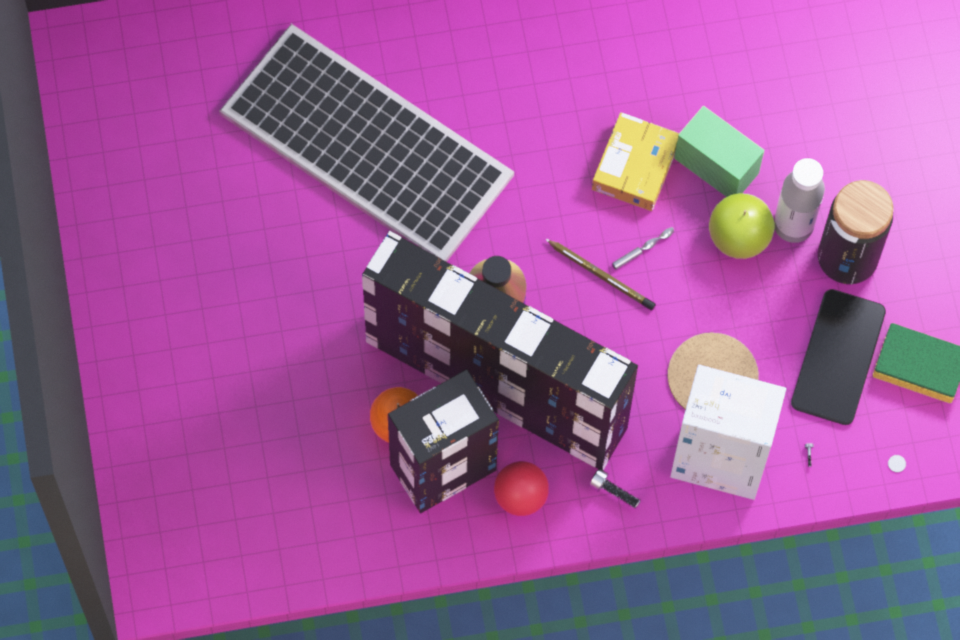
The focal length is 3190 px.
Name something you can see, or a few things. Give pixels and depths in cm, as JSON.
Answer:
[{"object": "ball", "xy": [521, 488], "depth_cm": 327.0}]

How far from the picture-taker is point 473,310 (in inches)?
125.36

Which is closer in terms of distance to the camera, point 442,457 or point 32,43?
point 442,457

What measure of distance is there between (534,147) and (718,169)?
207mm

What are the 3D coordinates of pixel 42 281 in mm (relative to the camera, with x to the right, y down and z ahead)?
(-410, -36, 2986)

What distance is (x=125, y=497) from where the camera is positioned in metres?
3.320

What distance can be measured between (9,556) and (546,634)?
2.385 feet

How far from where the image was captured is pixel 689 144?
11.163ft

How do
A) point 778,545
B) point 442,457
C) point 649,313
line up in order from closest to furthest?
point 442,457 < point 649,313 < point 778,545

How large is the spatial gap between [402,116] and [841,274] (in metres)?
0.504

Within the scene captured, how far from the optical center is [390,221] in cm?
341.7

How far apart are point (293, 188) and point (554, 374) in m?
0.441

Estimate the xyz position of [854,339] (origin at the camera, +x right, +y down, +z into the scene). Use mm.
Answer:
(397, 21, 3382)

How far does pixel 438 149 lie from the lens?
11.311ft

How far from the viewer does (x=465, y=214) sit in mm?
3418

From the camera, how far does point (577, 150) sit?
346.4 cm

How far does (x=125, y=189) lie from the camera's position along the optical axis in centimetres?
344.2

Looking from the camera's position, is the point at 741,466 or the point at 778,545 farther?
the point at 778,545
